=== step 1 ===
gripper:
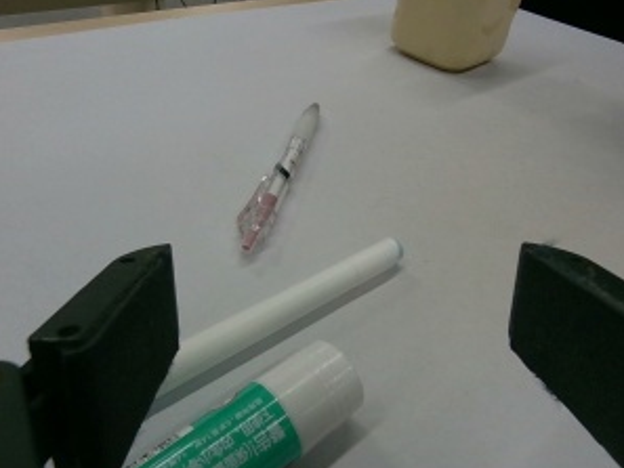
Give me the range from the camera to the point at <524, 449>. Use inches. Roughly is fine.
6 inches.
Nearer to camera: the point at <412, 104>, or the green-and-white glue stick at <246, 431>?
The green-and-white glue stick at <246, 431>.
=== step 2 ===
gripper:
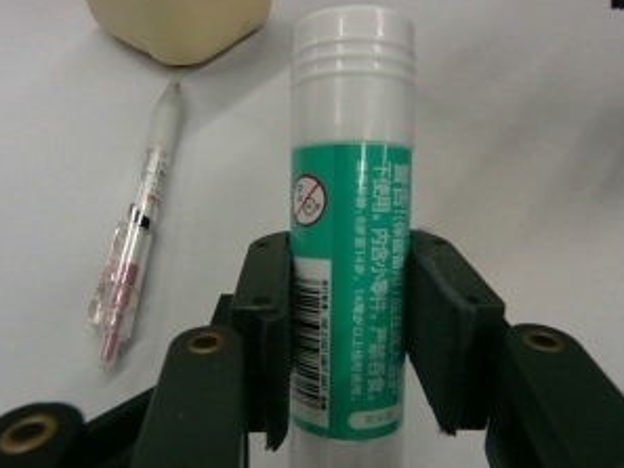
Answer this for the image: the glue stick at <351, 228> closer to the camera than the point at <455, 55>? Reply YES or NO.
YES.
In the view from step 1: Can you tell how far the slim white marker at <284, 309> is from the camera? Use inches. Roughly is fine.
7 inches.
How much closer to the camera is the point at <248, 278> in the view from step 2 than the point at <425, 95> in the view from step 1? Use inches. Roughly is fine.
11 inches.
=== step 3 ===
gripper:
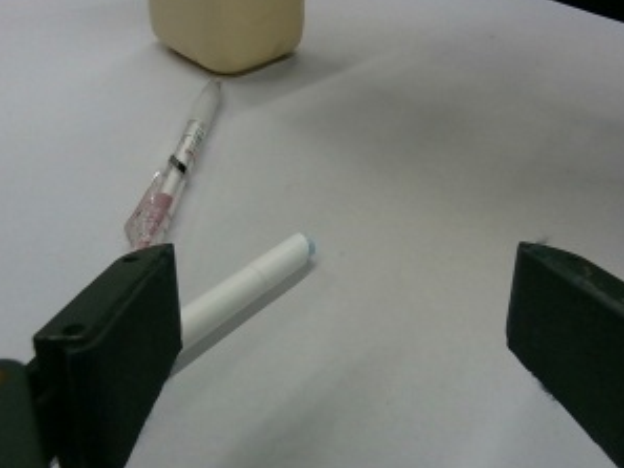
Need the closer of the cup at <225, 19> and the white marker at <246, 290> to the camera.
The white marker.
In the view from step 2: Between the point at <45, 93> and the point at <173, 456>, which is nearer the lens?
The point at <173, 456>.
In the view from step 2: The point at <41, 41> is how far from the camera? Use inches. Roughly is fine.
10 inches.
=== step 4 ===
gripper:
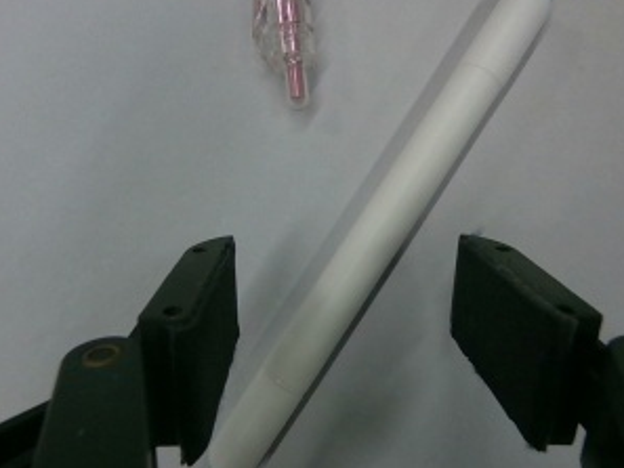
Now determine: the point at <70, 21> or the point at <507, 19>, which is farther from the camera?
The point at <70, 21>.
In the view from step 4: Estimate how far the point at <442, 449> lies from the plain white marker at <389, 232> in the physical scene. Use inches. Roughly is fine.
2 inches.
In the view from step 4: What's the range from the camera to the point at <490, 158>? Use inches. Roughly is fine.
5 inches.
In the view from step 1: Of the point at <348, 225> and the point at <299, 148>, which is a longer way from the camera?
The point at <299, 148>.
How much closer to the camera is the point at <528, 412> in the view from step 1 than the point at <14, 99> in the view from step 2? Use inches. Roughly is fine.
3 inches.
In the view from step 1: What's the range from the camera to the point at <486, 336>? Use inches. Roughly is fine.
7 inches.
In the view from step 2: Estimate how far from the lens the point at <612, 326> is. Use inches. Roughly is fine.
7 inches.
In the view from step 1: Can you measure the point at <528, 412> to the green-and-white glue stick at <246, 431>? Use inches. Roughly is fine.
4 inches.
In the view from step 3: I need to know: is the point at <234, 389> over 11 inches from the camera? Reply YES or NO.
NO.
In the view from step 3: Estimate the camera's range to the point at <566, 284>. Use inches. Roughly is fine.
3 inches.
